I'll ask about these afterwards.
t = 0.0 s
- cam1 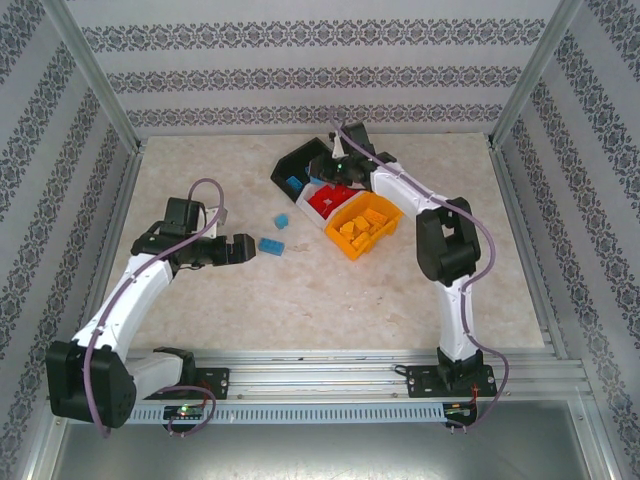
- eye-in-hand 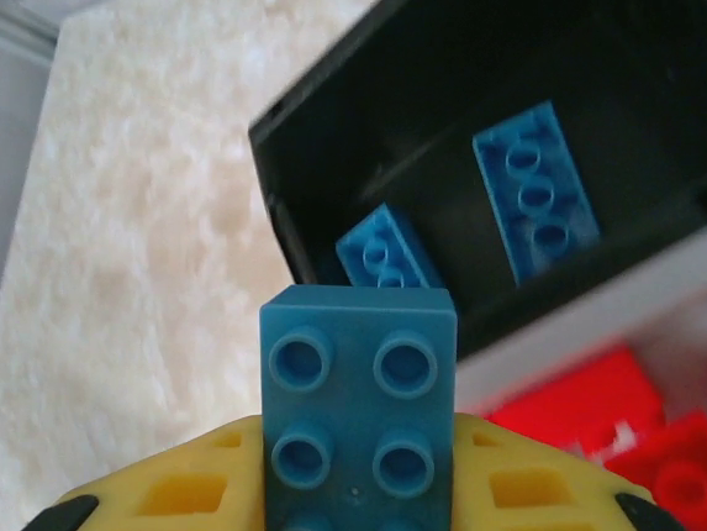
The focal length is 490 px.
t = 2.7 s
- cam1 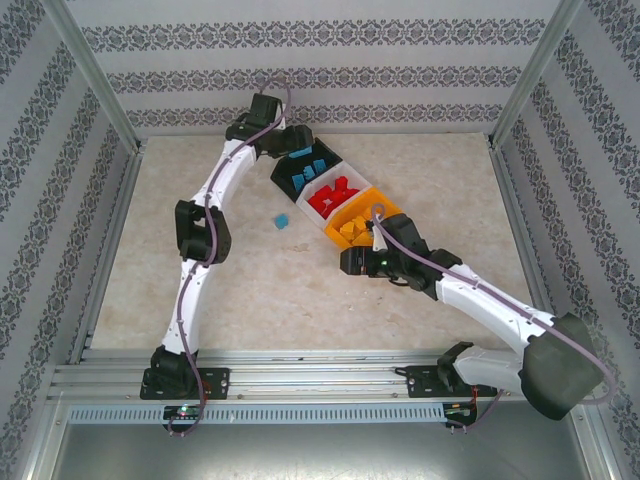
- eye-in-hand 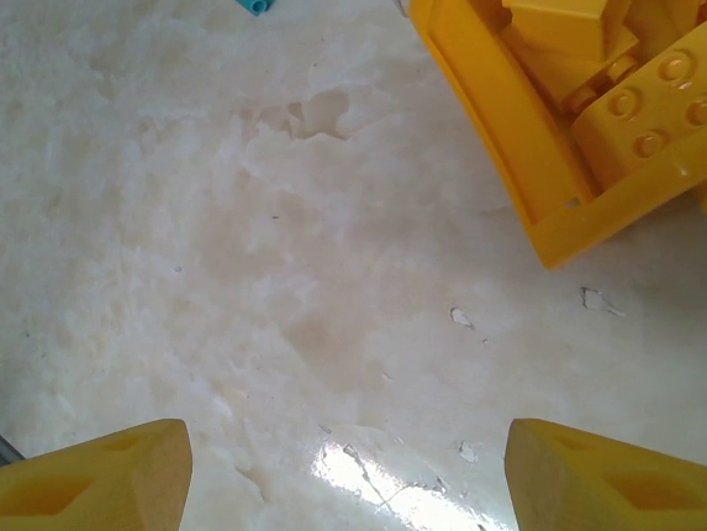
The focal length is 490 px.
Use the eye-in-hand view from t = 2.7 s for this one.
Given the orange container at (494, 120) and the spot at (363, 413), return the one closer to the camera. The orange container at (494, 120)
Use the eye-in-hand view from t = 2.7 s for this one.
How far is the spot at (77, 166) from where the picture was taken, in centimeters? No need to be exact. 37 cm
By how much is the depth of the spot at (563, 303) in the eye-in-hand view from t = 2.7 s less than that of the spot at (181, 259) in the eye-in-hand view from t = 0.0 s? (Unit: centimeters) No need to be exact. 15 cm
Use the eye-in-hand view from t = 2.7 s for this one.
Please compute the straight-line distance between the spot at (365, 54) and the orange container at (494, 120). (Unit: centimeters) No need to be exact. 10 cm
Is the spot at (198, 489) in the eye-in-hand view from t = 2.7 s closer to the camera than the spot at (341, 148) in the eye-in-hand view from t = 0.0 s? No
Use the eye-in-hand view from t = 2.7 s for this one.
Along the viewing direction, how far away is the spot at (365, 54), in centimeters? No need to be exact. 24 cm
